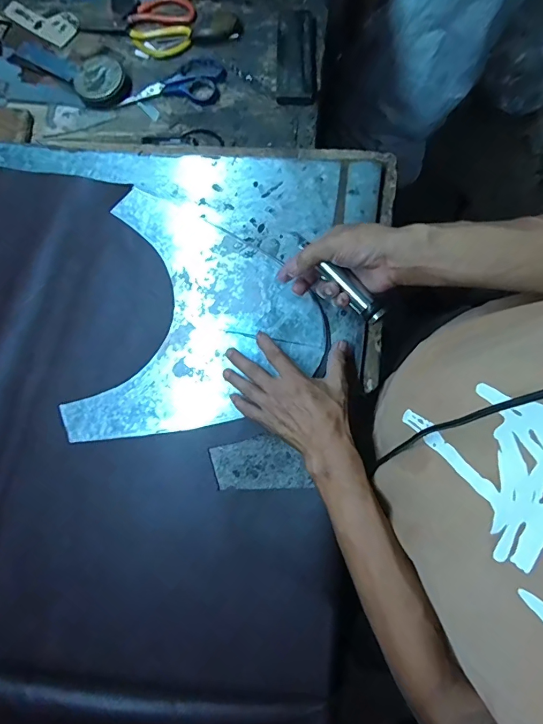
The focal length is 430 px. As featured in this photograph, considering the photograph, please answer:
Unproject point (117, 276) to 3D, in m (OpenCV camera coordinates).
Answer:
(-0.211, -0.118, 0.584)

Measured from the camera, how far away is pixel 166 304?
22.49 inches

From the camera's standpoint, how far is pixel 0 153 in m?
0.618

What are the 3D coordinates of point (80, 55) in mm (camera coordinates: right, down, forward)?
(-296, -473, 658)

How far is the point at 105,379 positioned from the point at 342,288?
0.321 m

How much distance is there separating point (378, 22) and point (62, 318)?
104.3 cm

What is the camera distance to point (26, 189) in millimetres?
608

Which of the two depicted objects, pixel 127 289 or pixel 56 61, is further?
pixel 56 61

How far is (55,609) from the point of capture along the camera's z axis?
0.490 m

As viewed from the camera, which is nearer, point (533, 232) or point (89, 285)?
point (533, 232)

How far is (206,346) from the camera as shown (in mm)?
543

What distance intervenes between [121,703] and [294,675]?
0.620ft

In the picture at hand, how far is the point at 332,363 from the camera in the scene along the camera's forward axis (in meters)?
0.488

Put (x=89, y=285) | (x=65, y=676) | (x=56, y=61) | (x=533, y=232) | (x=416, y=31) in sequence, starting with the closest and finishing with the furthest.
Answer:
(x=533, y=232) < (x=65, y=676) < (x=89, y=285) < (x=56, y=61) < (x=416, y=31)

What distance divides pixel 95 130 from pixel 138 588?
0.634 m

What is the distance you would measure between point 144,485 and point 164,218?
351 mm

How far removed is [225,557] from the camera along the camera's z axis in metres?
0.502

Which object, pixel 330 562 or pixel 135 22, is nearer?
pixel 330 562

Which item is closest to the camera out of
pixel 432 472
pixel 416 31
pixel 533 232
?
pixel 432 472

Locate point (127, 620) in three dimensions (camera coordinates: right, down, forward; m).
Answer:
(-0.164, 0.295, 0.486)

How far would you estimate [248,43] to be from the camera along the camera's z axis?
2.109ft

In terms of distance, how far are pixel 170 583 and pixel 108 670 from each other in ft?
0.350

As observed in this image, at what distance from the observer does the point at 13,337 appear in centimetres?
56.3
